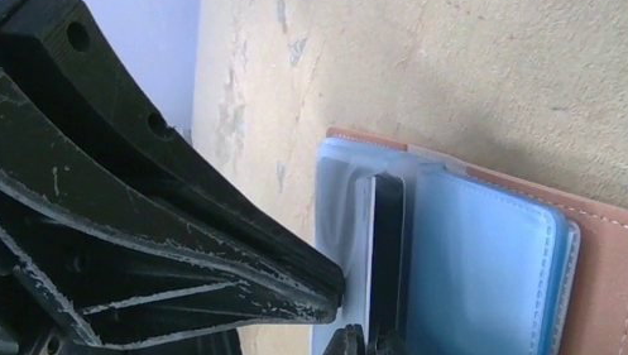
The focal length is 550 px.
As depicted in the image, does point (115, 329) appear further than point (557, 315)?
Yes

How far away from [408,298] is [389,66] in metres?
0.085

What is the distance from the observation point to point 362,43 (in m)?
0.217

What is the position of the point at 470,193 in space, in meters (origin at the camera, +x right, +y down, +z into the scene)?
(0.037, 0.004, 0.125)

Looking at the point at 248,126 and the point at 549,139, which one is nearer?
the point at 549,139

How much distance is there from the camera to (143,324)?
190 mm

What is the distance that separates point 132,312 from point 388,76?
0.393 feet

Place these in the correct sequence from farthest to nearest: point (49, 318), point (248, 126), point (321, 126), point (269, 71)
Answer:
point (248, 126) → point (269, 71) → point (321, 126) → point (49, 318)

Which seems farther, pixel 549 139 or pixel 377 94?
pixel 377 94

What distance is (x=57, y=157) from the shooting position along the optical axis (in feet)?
0.465

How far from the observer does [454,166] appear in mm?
146

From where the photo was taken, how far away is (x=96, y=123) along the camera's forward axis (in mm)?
156

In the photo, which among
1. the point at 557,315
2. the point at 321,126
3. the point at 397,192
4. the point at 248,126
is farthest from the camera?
the point at 248,126

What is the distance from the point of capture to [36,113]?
139 millimetres

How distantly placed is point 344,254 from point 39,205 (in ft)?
0.298

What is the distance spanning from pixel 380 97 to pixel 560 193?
0.100 metres

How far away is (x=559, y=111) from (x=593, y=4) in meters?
0.023

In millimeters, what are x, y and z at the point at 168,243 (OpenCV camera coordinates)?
(-39, 18, 156)

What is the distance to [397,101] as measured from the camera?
0.622ft

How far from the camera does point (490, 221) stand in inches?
4.69

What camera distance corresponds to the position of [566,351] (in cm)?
10.5

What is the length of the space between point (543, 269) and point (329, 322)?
0.099m

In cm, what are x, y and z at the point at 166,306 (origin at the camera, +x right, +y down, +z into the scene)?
(-5.0, 4.4, 19.1)
